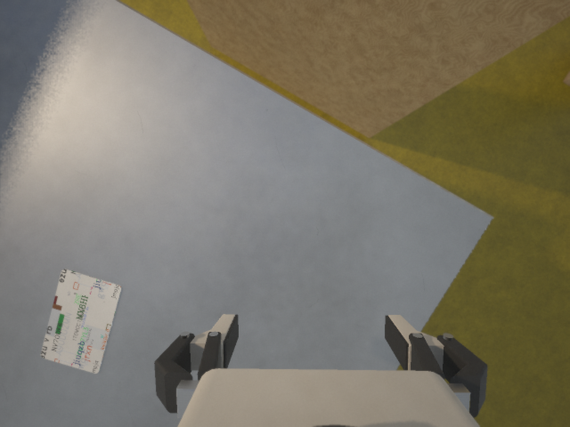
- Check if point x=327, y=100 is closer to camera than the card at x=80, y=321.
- no
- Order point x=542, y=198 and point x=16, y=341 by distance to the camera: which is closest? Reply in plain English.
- Point x=16, y=341 is nearer the lens.
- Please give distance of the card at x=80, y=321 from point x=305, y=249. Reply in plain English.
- It comes to 21.0cm.
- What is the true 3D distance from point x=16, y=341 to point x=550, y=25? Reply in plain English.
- Straight line: 65.0cm.
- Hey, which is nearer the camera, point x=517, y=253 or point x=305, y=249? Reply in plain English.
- I'd say point x=305, y=249.
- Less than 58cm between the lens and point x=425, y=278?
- yes
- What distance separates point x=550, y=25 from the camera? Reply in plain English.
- It's roughly 32.4cm from the lens.
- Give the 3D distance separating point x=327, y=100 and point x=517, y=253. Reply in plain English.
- Somewhere around 94.0cm.
